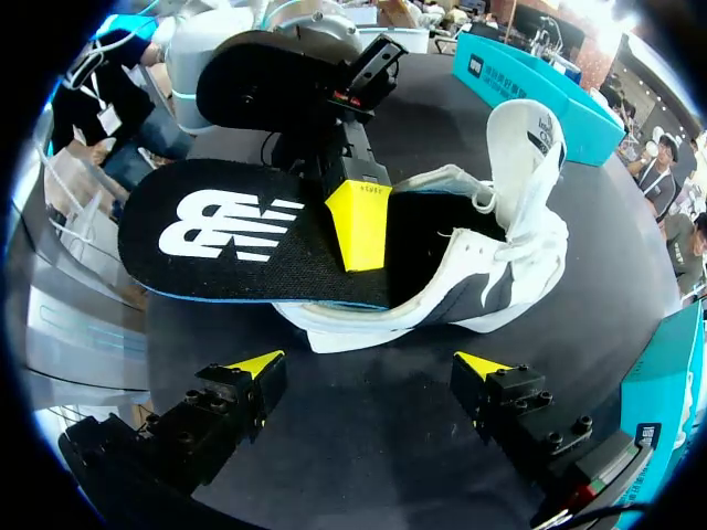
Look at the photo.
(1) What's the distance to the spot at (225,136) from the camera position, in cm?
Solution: 33.2 cm.
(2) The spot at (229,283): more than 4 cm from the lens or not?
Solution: Yes.
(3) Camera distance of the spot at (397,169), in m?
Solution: 0.275 m.
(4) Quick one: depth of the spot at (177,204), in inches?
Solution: 2.4 in.
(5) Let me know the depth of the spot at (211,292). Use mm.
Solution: 64 mm.
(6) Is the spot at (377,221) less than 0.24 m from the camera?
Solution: Yes.
